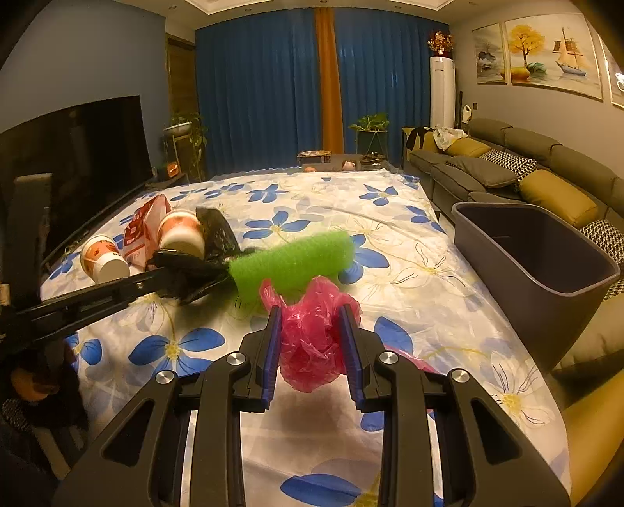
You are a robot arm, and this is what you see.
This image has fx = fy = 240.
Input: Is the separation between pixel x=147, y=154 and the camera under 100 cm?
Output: nope
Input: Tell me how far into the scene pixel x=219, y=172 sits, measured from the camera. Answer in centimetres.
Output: 324 cm
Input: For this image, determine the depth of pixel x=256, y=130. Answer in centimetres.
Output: 292 cm
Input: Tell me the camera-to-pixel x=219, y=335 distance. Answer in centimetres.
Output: 20 cm
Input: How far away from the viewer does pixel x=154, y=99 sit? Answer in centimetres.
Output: 168 cm
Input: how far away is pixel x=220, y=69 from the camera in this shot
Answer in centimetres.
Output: 239 cm
